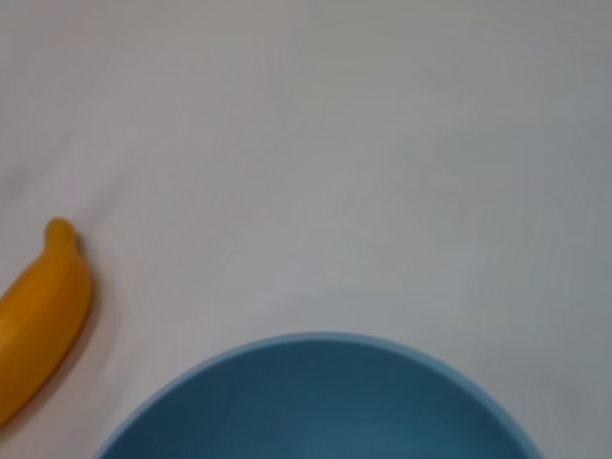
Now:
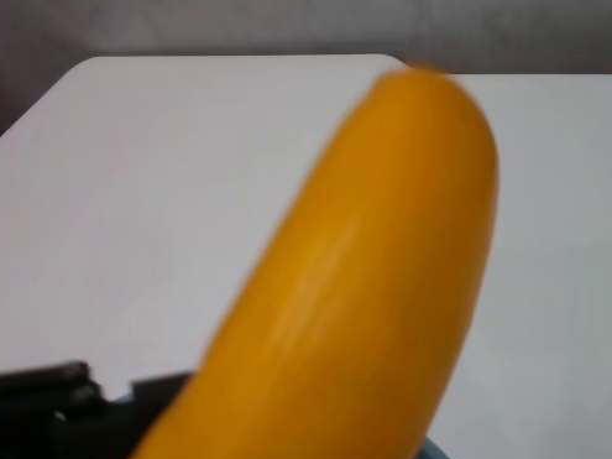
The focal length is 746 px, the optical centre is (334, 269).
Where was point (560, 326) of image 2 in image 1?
[402, 141]
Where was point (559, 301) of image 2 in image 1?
[403, 118]
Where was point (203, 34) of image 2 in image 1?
out of view
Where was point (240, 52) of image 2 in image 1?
out of view
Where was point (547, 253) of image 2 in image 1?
[396, 71]
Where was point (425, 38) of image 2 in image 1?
out of view
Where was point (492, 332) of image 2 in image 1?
[337, 150]
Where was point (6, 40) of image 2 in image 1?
out of view
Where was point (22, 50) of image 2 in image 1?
out of view
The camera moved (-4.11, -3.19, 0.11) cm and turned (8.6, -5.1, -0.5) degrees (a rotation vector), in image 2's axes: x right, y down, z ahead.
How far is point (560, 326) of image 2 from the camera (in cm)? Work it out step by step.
Same point in image 1: (402, 141)
Lens distortion: small
Corrected for the turn = (402, 141) rotated by (-8.6, 5.1, 0.5) degrees = (469, 254)
Disparity in x = 469 - 560 = -91 px
Pixels from centre = 469 - 334 = 135 px
Depth = (focal length * move right - pixels from centre * move ahead) / disparity = (746 * (-4.11) - 135 * 0.11) / (-91) = (-3066.06 - 14.85) / (-91) = -3080.91 / (-91) = 33.9 cm
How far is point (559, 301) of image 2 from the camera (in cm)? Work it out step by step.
Same point in image 1: (403, 118)
Lens distortion: small
Corrected for the turn = (403, 118) rotated by (-8.6, 5.1, 0.5) degrees = (470, 232)
Disparity in x = 470 - 559 = -89 px
Pixels from centre = 470 - 334 = 136 px
Depth = (focal length * move right - pixels from centre * move ahead) / disparity = (746 * (-4.11) - 136 * 0.11) / (-89) = (-3066.06 - 14.96) / (-89) = -3081.02 / (-89) = 34.6 cm
